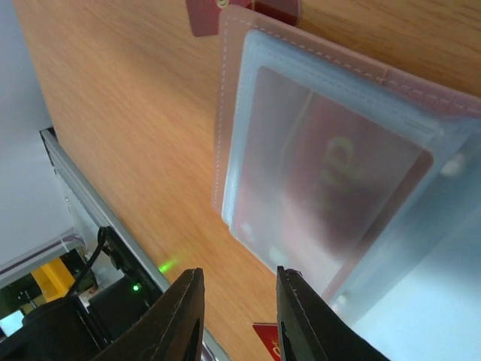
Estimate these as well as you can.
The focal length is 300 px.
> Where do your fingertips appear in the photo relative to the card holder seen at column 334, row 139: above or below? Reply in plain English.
The fingertips appear below the card holder seen at column 334, row 139 in the photo.
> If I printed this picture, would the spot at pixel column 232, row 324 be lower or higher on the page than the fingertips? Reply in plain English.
The spot at pixel column 232, row 324 is lower in the picture.
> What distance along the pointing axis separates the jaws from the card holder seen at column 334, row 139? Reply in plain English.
Around 0.8 centimetres to go.
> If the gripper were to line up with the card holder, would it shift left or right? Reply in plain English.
The answer is right.
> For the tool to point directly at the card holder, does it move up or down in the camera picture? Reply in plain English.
Up, in the image.
